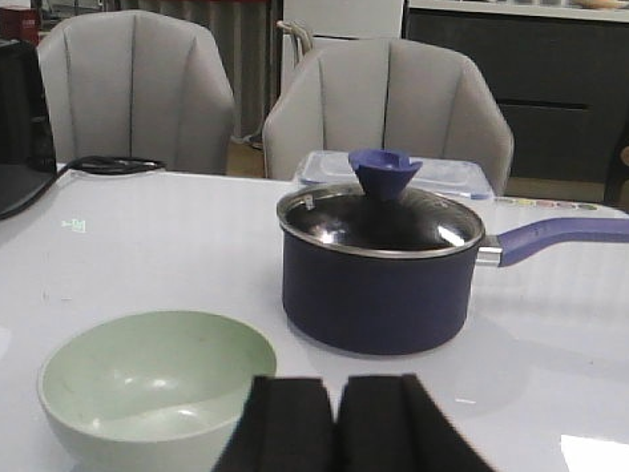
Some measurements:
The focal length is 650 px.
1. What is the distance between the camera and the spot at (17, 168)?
Its depth is about 0.75 m.
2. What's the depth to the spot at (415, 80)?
1.34 m.
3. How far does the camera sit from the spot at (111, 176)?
The depth is 0.90 m.
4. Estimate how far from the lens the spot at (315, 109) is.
Depth: 1.32 m.
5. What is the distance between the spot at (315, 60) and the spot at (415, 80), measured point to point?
The distance is about 0.21 m.
